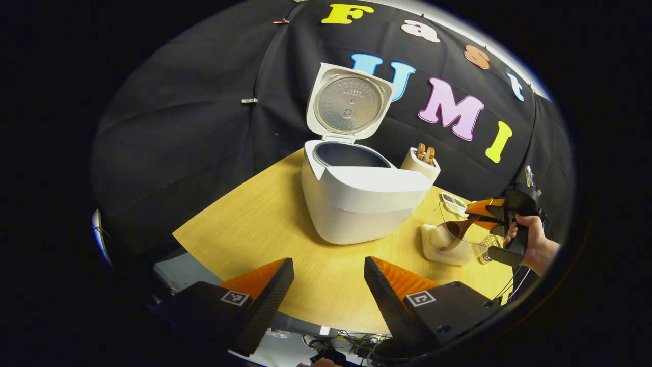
shallower of the spot at pixel <409, 113> and the spot at pixel <272, 217>	the spot at pixel <272, 217>
the spot at pixel <261, 224> camera depth	35 cm
distant one of the spot at pixel <456, 125>, the spot at pixel <264, 80>	the spot at pixel <264, 80>
depth to the spot at pixel <242, 136>	81 cm
camera range to the spot at pixel <322, 275>	27 cm
3D distance between the spot at pixel <264, 80> and the spot at pixel <322, 275>	102 cm
